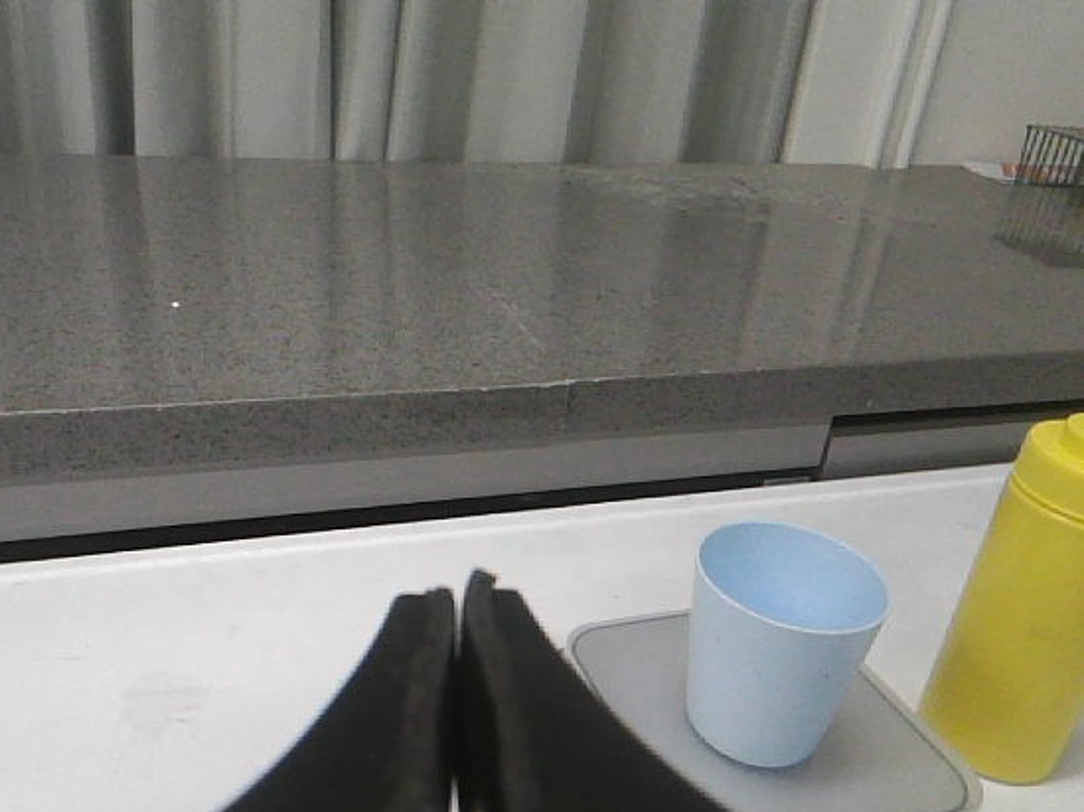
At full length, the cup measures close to 99 millimeters.
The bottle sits 452 millimeters from the camera.
